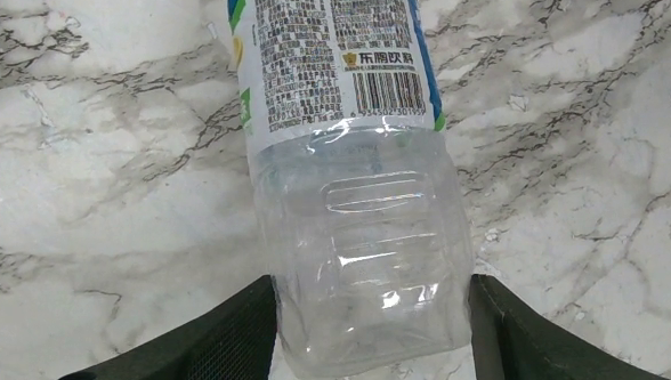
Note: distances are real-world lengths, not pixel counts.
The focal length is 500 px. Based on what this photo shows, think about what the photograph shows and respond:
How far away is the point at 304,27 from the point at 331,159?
4.0cm

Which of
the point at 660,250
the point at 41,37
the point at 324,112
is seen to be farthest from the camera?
the point at 660,250

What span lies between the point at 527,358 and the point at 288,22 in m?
0.12

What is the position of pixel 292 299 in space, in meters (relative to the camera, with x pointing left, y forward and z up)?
(0.012, 0.145, -0.032)

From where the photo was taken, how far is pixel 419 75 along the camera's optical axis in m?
0.15

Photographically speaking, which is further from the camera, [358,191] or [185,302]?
[185,302]

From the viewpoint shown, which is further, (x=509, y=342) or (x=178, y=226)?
(x=178, y=226)

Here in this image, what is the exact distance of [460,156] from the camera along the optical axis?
0.24 m

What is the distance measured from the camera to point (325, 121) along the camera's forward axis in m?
0.14

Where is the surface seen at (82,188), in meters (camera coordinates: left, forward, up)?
(0.103, 0.217, 0.000)

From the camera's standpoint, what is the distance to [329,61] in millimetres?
147

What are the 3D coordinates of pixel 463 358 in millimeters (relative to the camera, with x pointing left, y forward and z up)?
(-68, 249, -89)

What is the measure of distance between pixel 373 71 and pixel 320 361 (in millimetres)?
87

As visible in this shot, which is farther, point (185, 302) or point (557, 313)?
point (557, 313)

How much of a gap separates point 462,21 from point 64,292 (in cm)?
21.5

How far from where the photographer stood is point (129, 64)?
0.714 feet

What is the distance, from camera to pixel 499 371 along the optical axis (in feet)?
0.34

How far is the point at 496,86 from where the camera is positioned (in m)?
0.24

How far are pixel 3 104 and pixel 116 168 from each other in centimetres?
4.6

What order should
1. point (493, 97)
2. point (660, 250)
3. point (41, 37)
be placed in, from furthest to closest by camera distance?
point (660, 250) → point (493, 97) → point (41, 37)

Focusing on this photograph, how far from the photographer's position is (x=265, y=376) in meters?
0.13

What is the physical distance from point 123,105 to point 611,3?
0.24m

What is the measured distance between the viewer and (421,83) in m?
0.15
